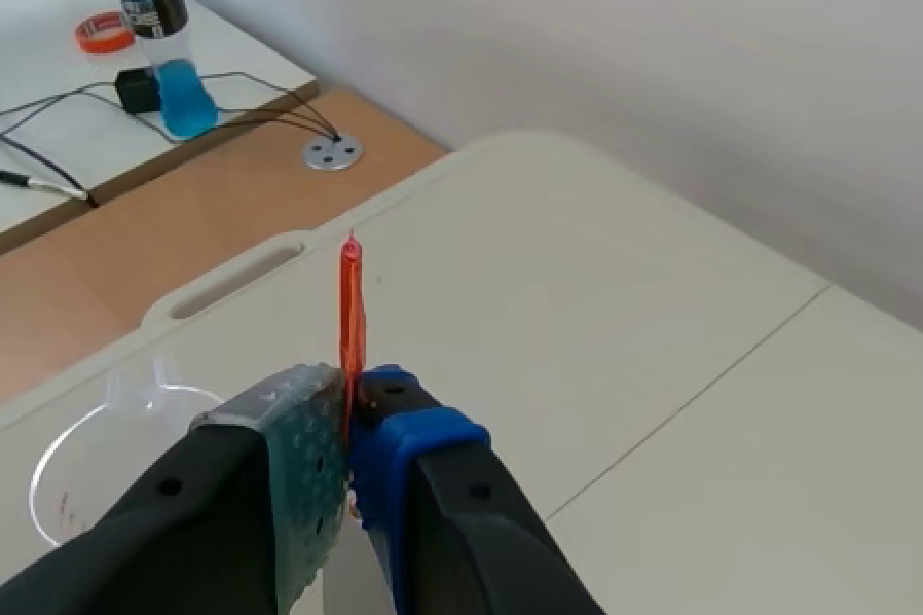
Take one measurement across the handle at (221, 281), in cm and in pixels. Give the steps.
Actual size ~ 12.7 cm
Endpoints: (145, 324), (305, 235)
Size in the image = sqrt((305 - 145)**2 + (324 - 235)**2) = 183 px
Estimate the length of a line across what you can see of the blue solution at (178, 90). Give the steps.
Actual size ~ 9.4 cm
Endpoints: (165, 63), (200, 135)
Size in the image = sqrt((200 - 165)**2 + (135 - 63)**2) = 80 px
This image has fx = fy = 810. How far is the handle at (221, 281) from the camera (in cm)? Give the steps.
Depth = focal length * actual size / size in the image = 810 * 12.7 / 183 = 56.2 cm
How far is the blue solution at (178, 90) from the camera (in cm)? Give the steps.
Depth = focal length * actual size / size in the image = 810 * 9.4 / 80 = 95.2 cm
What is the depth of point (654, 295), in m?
0.506
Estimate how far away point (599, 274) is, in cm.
52.1
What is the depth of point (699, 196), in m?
0.721
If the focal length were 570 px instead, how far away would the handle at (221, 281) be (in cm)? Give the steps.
Depth = focal length * actual size / size in the image = 570 * 12.7 / 183 = 39.6 cm
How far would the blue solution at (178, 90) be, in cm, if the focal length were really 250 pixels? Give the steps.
Depth = focal length * actual size / size in the image = 250 * 9.4 / 80 = 29.4 cm
